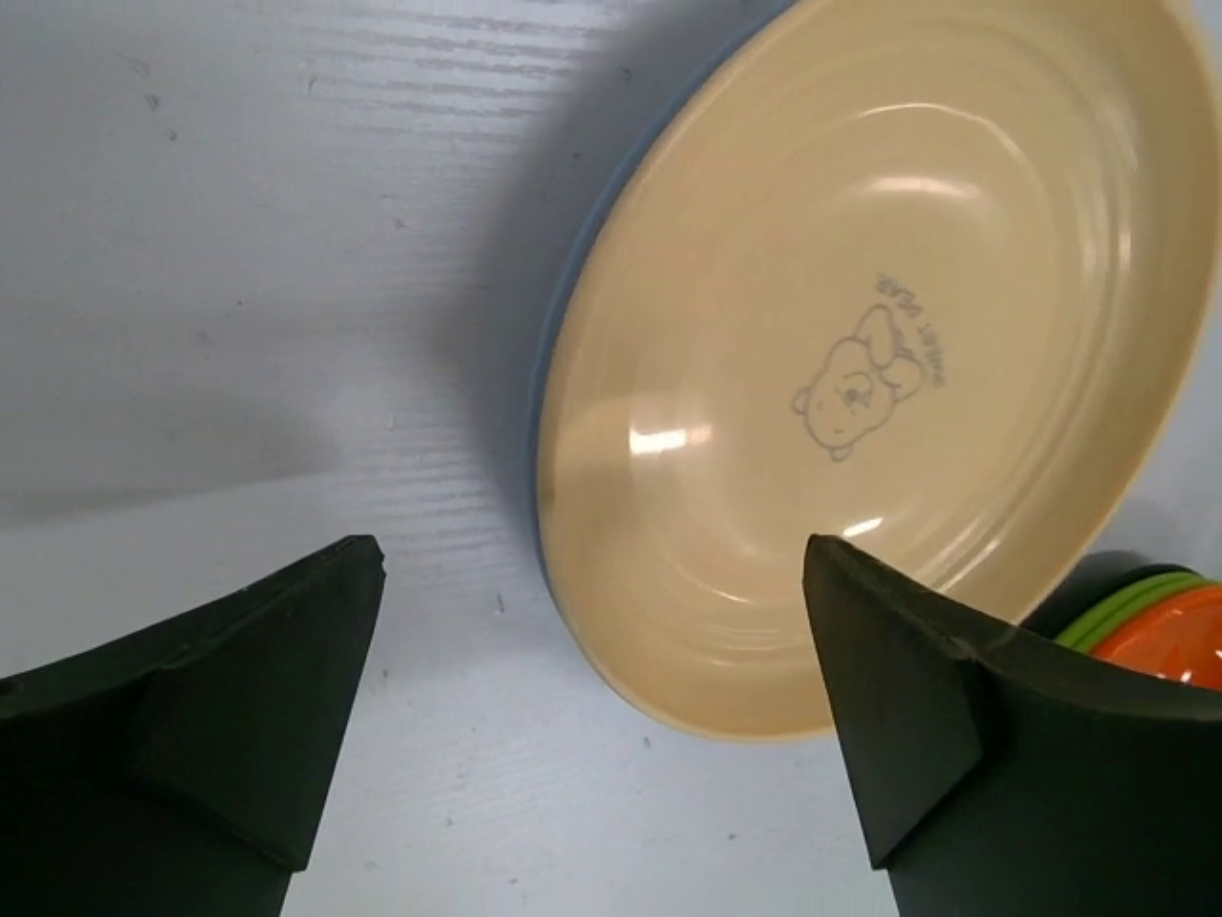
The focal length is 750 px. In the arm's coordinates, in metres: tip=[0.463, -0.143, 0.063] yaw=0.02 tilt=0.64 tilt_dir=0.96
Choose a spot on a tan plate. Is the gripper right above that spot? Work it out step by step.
Tan plate: pixel (888, 304)
Where the gripper would land: (568, 528)
Error right in the image ≈ 0.094 m
Error up in the image ≈ 0.038 m
Image right, in the arm's axes = (cos(yaw), sin(yaw)) = (cos(0.02), sin(0.02)) = (1.000, 0.020)
Image up, in the arm's axes = (-sin(yaw), cos(yaw)) = (-0.020, 1.000)
Move = error right × image right + error up × image up = 0.094 × (1.000, 0.020) + 0.038 × (-0.020, 1.000) = (0.093, 0.040) m
Target = tip + move = (0.463, -0.143) + (0.093, 0.040) = (0.556, -0.103) m
Length of the move = √(0.093² + 0.040²) = 0.101 m
Lined up (within 0.02 m)? 0.101 ≥ 0.02, so no
